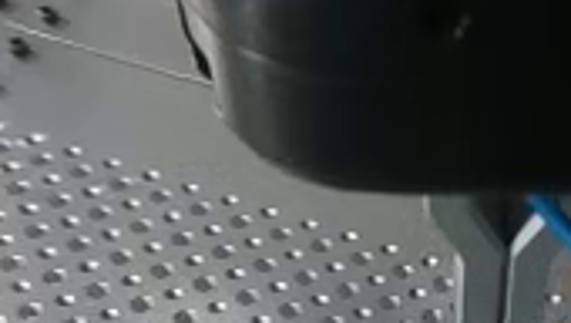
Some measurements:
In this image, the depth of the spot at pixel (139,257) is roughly 18.4 inches.
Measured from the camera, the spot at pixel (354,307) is 17.6 inches away.
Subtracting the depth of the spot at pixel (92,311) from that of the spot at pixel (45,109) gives 3.4 inches.
